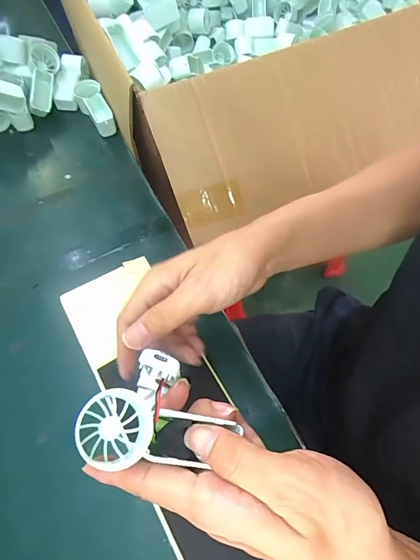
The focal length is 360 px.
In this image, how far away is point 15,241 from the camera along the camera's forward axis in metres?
0.452

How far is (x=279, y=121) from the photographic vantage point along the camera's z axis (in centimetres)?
45.5

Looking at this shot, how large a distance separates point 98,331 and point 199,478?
0.240 metres

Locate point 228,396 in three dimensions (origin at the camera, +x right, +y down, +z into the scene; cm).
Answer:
(1.9, 11.7, 36.3)

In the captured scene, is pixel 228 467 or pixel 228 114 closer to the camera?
pixel 228 467

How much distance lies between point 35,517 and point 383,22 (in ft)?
2.181

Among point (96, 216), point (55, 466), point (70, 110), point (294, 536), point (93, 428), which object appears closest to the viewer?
point (294, 536)

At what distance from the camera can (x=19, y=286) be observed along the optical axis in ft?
1.372

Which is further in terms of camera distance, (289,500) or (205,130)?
(205,130)

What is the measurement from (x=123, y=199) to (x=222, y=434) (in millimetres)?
365

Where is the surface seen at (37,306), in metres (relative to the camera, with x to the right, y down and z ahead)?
(-0.195, 0.030, 0.406)

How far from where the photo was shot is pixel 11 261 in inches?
17.02

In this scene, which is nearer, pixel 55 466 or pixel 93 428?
pixel 93 428

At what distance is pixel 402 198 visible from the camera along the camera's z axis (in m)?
0.334

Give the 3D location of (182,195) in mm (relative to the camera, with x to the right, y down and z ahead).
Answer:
(-33, -102, 435)

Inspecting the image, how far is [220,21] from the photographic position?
75.1 centimetres

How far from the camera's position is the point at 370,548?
0.174 m

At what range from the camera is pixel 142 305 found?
0.908ft

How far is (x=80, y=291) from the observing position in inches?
16.30

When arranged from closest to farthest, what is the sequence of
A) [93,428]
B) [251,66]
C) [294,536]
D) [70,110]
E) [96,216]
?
[294,536], [93,428], [251,66], [96,216], [70,110]

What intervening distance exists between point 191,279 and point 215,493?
0.434 feet

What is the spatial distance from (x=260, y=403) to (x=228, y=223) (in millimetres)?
213

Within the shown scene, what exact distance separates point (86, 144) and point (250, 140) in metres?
0.248
